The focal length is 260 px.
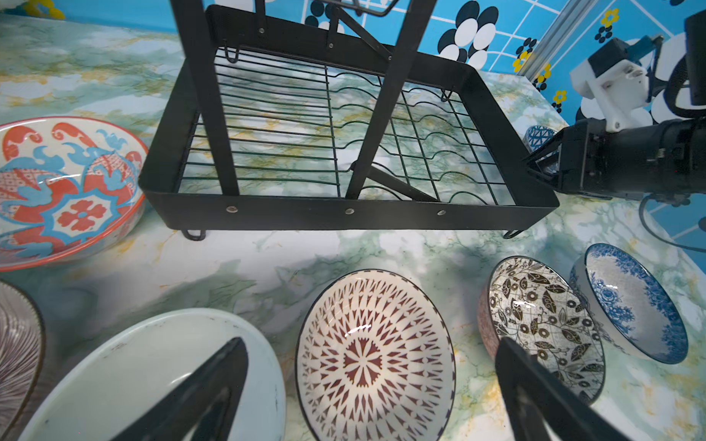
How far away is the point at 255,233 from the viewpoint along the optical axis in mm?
265

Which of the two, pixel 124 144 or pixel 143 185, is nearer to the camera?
pixel 143 185

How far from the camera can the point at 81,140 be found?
22.8 centimetres

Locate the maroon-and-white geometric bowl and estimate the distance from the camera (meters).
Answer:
(369, 390), 0.219 meters

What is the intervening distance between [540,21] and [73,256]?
0.880 metres

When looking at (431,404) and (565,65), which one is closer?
(431,404)

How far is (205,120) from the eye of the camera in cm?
15.6

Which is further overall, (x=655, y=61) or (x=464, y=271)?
(x=655, y=61)

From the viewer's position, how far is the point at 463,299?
0.934 ft

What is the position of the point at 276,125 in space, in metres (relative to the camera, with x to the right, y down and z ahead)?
(-0.101, -0.120, 0.341)

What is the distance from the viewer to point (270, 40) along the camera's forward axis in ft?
1.271

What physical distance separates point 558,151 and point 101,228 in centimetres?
47.7

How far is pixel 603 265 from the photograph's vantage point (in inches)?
12.47

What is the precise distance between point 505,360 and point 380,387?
160 millimetres

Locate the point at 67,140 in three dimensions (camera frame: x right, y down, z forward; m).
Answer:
(-0.240, -0.064, 0.226)

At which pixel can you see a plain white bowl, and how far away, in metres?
(147,366), 0.186 metres

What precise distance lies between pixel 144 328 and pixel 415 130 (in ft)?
1.247

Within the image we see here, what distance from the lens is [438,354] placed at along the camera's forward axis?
204 mm

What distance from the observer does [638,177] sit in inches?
8.08
